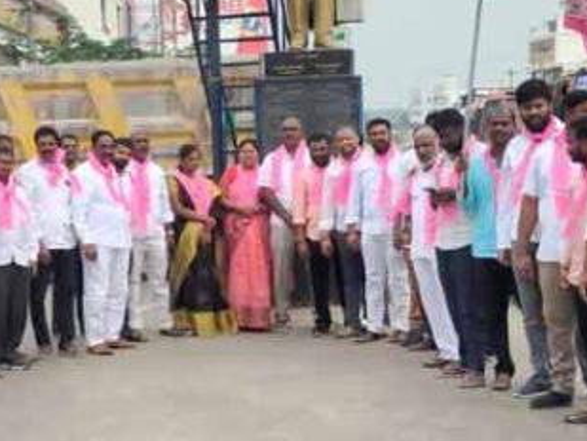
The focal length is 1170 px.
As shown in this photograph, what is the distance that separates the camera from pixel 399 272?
9460 millimetres

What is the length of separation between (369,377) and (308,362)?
2.40 ft

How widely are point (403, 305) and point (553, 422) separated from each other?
299cm

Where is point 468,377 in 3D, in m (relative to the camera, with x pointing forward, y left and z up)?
(7.80, -1.15, -1.04)

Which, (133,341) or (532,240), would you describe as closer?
(532,240)

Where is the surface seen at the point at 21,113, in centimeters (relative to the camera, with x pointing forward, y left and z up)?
(1215, 286, 113)

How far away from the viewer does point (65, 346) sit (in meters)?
9.18

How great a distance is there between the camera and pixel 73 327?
929 centimetres

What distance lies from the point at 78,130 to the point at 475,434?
274 inches

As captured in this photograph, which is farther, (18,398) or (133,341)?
(133,341)

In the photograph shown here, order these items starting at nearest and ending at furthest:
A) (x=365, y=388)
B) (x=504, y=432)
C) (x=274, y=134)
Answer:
(x=504, y=432) → (x=365, y=388) → (x=274, y=134)

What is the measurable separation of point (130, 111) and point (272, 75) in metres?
1.67

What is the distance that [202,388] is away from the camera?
7526mm

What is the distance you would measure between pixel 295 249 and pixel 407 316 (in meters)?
1.32

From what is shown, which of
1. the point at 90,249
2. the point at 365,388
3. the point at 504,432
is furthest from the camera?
the point at 90,249

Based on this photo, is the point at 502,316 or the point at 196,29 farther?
the point at 196,29

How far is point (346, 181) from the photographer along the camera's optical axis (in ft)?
31.9

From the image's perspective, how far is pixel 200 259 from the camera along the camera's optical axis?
9.99 metres

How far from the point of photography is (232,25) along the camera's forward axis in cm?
2162

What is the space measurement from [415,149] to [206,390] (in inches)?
95.7

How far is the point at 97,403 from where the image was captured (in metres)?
7.11

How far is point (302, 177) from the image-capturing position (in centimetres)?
995

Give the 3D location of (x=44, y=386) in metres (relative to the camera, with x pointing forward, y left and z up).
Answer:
(7.74, 1.67, -1.12)
